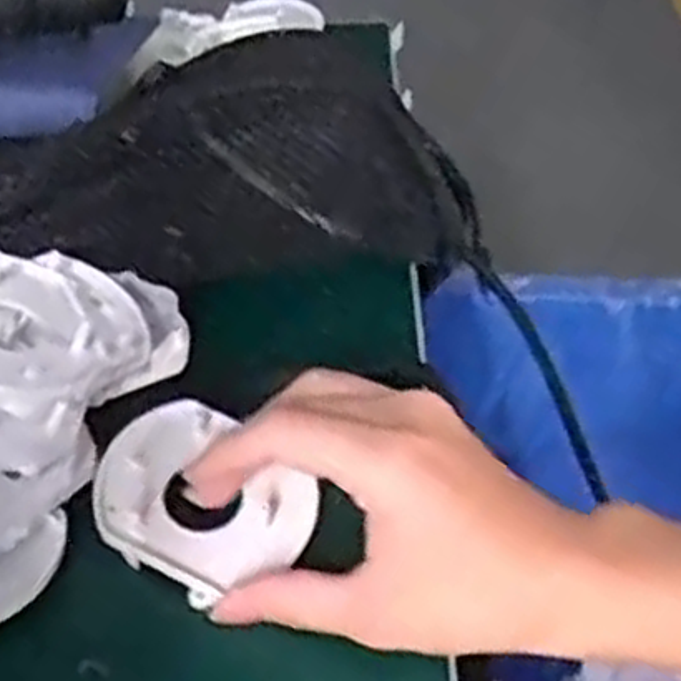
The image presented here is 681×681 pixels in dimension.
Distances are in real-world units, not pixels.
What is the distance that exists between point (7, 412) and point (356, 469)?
118 mm

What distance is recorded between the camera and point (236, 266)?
455 mm

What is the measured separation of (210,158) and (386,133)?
7.5cm

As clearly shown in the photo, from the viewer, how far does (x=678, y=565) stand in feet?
1.141

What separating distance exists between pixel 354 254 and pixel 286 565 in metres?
0.149

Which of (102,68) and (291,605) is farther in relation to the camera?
(102,68)

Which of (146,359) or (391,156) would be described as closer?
(146,359)

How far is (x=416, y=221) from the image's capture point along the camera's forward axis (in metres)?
0.488

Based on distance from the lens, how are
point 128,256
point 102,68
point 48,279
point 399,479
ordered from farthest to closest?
1. point 102,68
2. point 128,256
3. point 48,279
4. point 399,479

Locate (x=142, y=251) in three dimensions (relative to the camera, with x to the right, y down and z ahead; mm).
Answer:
(-77, -34, 453)

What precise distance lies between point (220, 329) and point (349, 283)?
5.4cm

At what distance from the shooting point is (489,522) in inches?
13.13

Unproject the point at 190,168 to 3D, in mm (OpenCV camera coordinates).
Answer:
(-58, -66, 453)

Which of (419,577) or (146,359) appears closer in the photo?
(419,577)

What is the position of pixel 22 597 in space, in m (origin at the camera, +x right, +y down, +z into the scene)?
(-0.098, 0.079, 0.358)

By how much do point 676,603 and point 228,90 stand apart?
25.4cm

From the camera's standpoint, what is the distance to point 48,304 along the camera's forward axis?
40.2 centimetres

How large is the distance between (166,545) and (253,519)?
2.9cm

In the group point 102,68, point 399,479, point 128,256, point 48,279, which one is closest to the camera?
point 399,479

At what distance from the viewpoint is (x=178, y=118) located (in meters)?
0.453

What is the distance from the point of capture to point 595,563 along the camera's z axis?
0.343 m

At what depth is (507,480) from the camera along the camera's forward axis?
34.7cm

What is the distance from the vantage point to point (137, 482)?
0.380 metres
